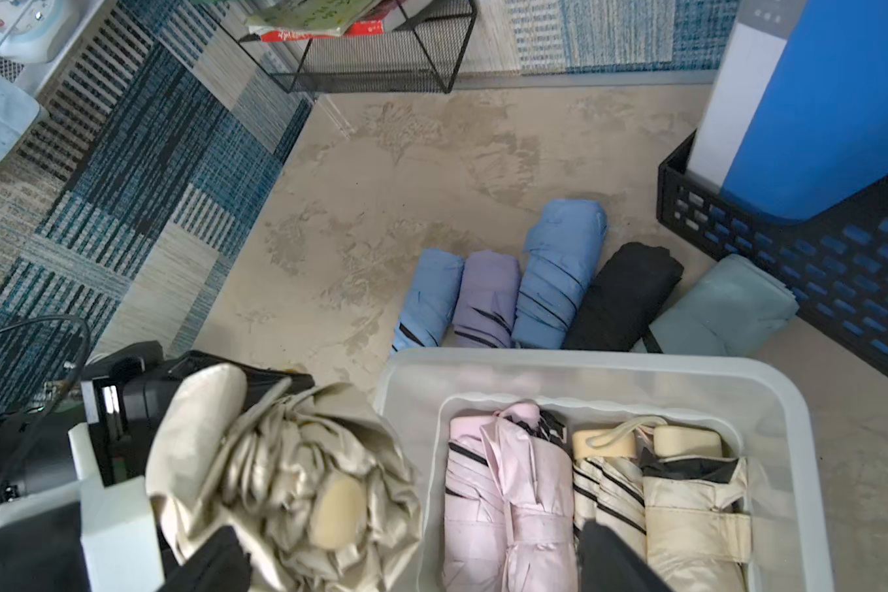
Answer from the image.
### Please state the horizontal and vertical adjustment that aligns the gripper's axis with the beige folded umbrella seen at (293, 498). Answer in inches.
Go 1.6 inches to the left and 1.3 inches down.

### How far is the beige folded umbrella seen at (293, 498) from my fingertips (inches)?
Distance is 2.6 inches.

